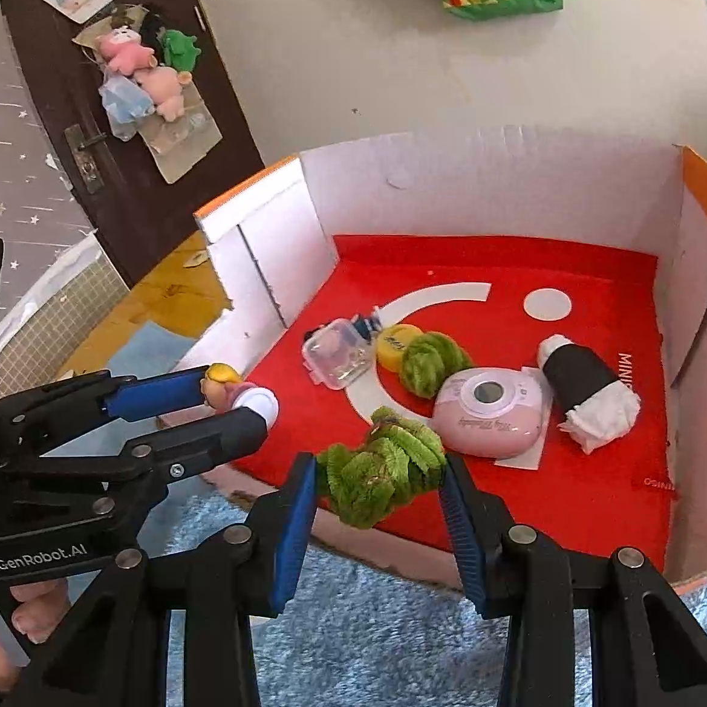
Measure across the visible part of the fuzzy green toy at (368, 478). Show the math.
Actual size ≈ 4.0 cm
Opposite edges: (329, 508), (432, 430)
Size in the image = √((432 - 329)² + (508 - 430)²) = 129 px
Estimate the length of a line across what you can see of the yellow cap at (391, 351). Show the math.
Actual size ≈ 2.9 cm
Opposite edges: (383, 368), (406, 324)
Size in the image = √((406 - 383)² + (368 - 324)²) = 50 px
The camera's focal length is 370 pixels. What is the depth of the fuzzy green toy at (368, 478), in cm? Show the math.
Depth = focal length × actual size / size in the image = 370 × 4.0 / 129 = 11.5 cm
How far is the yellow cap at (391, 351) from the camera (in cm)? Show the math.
Depth = focal length × actual size / size in the image = 370 × 2.9 / 50 = 21.5 cm
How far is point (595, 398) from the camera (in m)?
0.14
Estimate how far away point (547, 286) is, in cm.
22.7
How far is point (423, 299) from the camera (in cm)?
25.2
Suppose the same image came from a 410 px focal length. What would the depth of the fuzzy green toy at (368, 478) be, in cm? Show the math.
Depth = focal length × actual size / size in the image = 410 × 4.0 / 129 = 12.7 cm
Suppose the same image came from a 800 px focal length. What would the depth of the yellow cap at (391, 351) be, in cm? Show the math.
Depth = focal length × actual size / size in the image = 800 × 2.9 / 50 = 46.4 cm
